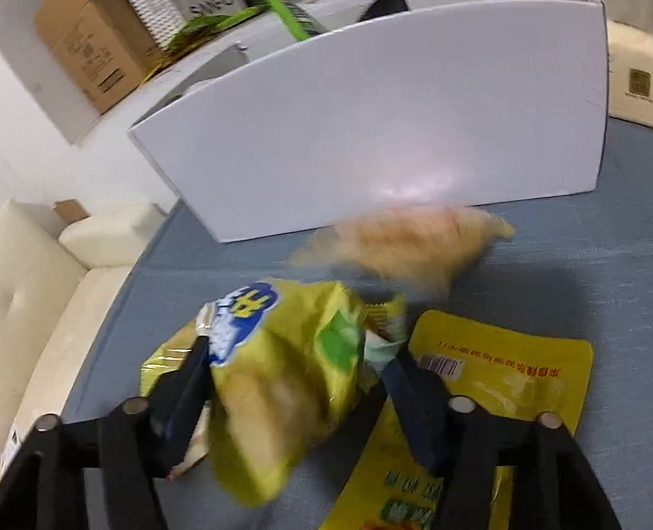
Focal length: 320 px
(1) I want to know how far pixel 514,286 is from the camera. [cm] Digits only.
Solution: 14.3
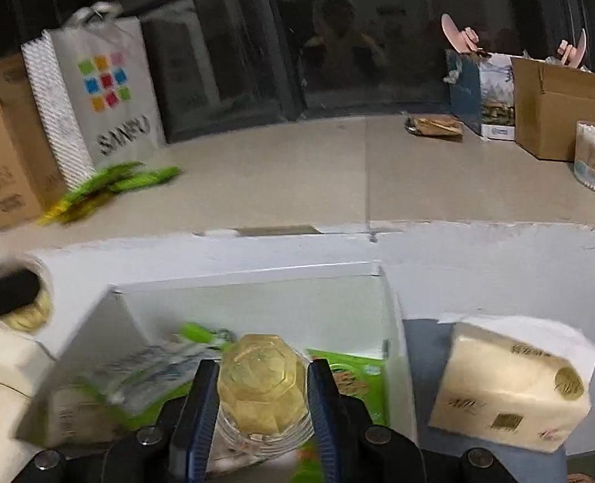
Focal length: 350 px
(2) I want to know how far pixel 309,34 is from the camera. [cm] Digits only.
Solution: 73.3
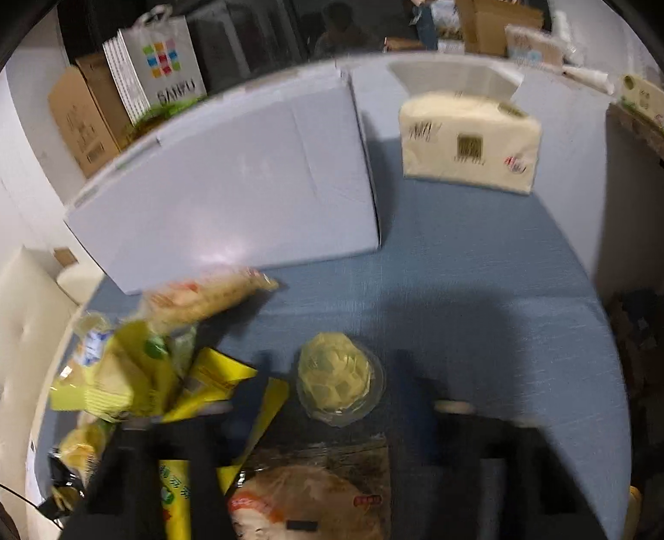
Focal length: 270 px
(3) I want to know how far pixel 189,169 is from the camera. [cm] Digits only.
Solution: 14.0
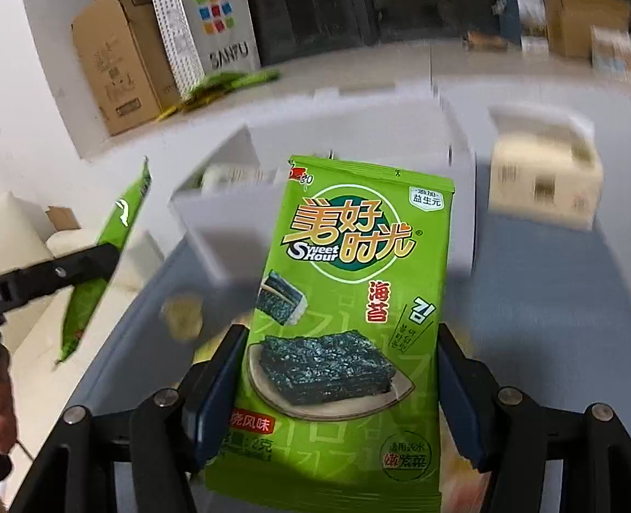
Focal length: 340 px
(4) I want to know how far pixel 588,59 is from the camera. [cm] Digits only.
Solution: 40.5
